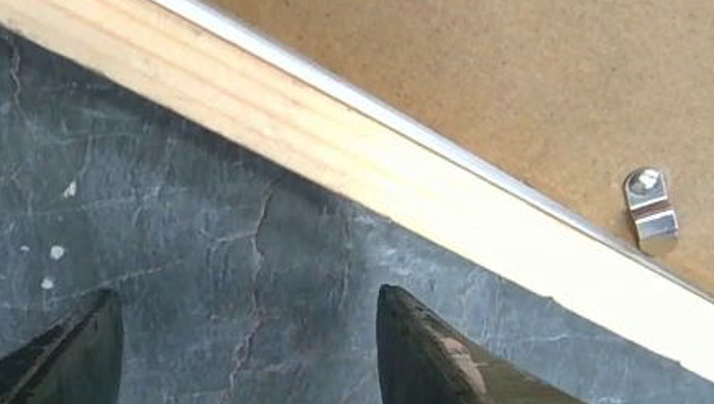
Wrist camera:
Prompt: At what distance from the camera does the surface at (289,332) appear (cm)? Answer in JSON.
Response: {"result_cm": 15.8}

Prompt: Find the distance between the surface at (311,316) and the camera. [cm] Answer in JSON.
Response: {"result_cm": 15.8}

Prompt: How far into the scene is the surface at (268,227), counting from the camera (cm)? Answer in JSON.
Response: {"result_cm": 15.0}

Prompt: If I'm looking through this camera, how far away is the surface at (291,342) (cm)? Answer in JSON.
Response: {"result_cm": 15.9}

